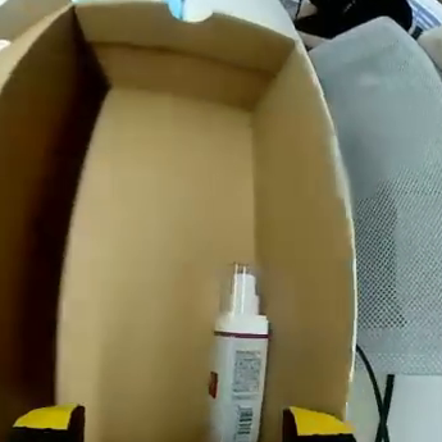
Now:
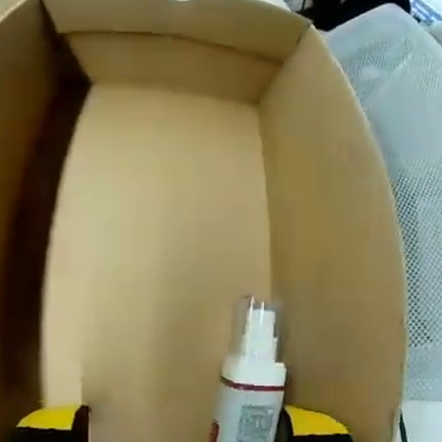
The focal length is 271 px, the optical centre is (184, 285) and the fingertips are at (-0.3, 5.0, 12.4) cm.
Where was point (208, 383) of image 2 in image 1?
[204, 340]
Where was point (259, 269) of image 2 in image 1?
[245, 245]
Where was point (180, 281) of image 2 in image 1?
[179, 254]
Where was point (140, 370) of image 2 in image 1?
[148, 334]
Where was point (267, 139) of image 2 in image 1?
[257, 140]
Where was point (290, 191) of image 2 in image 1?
[273, 183]
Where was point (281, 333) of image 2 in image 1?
[261, 294]
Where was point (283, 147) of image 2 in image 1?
[270, 148]
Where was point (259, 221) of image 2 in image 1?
[246, 207]
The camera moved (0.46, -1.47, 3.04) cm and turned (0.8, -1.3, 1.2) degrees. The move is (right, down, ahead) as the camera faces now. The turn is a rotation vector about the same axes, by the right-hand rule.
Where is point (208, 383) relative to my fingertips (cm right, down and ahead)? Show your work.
Match in image 1: (204, 340)
Lens distortion: too large to triangulate
Estimated depth ≈ 13.3 cm
Right of the camera ≈ 1.2 cm
Down from the camera ≈ 5.1 cm
Offset = (right, down, depth) − fingertips = (1.2, 5.1, 13.3) − (-0.3, 5.0, 12.4) = (1.5, 0.1, 0.9) cm
Between the fingers? maybe
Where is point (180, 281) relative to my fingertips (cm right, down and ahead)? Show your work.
Match in image 1: (179, 254)
Lens distortion: small
Without the rotation = (179, 254) rotated by (-0.8, 1.3, -1.2) degrees = (185, 258)
Disparity in y = 258 − 281 = -23 px
Pixels from centre = 258 − 285 = -27 px
Depth = (focal length × move down − pixels from centre × move ahead) ÷ disparity = (271 × (-1.47) − (-27) × 3.04) ÷ (-23) = (-398.37 − (-82.08)) ÷ (-23) = -316.29 ÷ (-23) = 13.8 cm
Right of the camera = (x − centre x) × depth ÷ focal length = (180 − 184) × 13.8 ÷ 271 = -0.2 cm
Down from the camera = (y − centre y) × depth ÷ focal length = (281 − 285) × 13.8 ÷ 271 = -0.2 cm
Offset = (right, down, depth) − fingertips = (-0.2, -0.2, 13.8) − (-0.3, 5.0, 12.4) = (0.1, -5.2, 1.4) cm
Between the fingers? no
